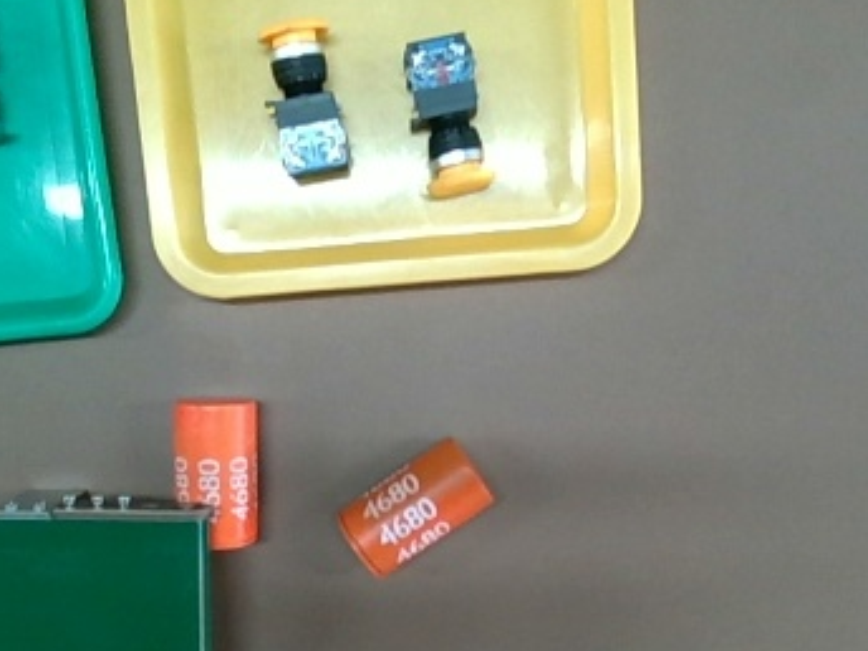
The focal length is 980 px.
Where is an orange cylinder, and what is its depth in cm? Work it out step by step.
Position in the image: (435, 490)
Edge pixels: (355, 547), (474, 467)
Apparent size = sqrt((474 - 355)^2 + (547 - 467)^2) = 143 px
True size ≈ 8.0 cm
Depth = focal length * true size / apparent size = 980 * 8.0 / 143 = 54.8 cm
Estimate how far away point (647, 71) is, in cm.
53.7
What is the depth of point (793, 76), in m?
0.54
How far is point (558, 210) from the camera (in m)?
0.55
